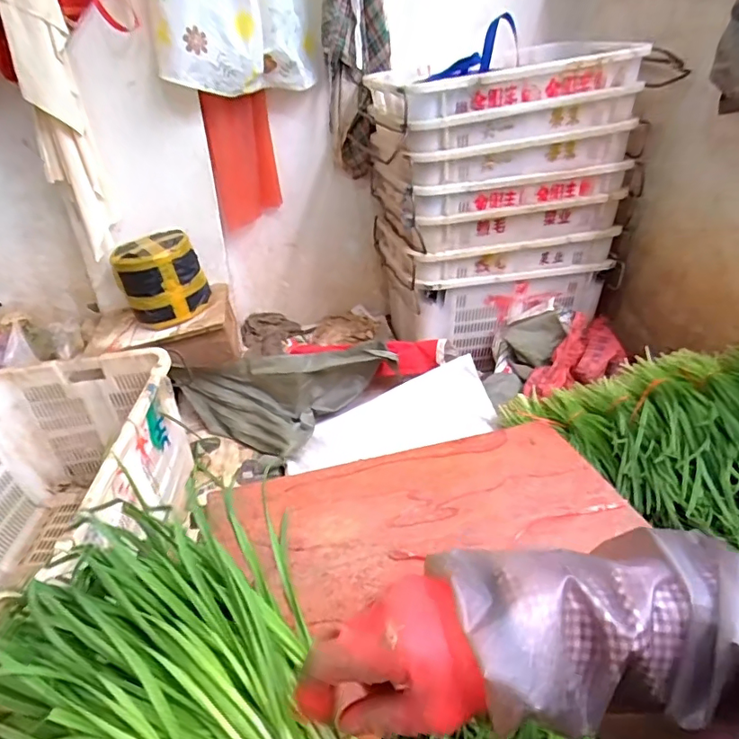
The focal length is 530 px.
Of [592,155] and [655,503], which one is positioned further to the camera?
[592,155]

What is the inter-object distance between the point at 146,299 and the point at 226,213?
51.1 centimetres

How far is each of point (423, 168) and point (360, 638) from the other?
4.304ft

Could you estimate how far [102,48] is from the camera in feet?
4.574

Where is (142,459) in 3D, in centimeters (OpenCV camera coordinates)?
(-45.9, 18.3, 106.3)

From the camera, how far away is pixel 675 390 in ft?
3.812

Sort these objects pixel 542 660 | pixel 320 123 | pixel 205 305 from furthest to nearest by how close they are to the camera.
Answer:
pixel 320 123 → pixel 205 305 → pixel 542 660

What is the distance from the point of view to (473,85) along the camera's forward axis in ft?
4.303

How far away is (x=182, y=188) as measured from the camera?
5.273ft

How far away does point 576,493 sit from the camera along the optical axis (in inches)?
31.59

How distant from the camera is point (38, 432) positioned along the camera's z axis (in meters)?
1.363

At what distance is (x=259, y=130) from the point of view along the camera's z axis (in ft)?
5.571

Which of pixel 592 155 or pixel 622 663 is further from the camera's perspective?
pixel 592 155

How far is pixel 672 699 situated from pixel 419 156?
1324mm

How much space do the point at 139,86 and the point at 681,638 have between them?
1700mm

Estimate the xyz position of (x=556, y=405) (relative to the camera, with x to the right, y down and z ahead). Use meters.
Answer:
(0.478, 0.090, 1.339)

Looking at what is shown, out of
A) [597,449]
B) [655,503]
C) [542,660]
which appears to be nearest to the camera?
[542,660]

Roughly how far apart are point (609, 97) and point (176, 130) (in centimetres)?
119.6

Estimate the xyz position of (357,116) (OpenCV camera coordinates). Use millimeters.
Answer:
(-40, -834, 1731)

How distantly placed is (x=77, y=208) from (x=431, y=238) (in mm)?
1028

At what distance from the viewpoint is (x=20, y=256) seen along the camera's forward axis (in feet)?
5.881

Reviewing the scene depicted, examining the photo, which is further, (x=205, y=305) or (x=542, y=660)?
(x=205, y=305)

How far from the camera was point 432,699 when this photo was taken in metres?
0.279
